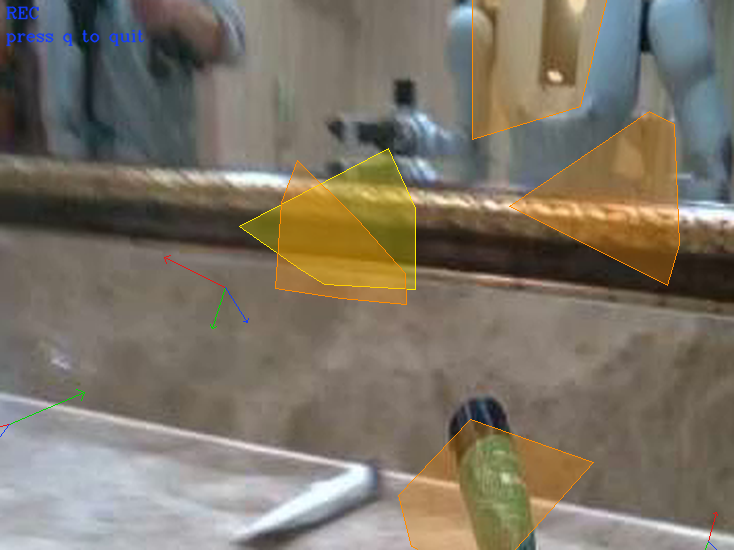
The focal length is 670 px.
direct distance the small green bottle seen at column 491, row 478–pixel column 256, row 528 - 271mm
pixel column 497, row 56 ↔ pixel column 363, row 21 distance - 1639mm
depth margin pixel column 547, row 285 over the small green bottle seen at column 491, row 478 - 274mm
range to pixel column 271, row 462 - 581mm
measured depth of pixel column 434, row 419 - 534mm
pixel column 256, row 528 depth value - 449mm
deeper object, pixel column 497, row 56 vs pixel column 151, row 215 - Pixel column 497, row 56
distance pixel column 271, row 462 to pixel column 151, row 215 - 196mm
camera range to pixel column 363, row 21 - 2822mm
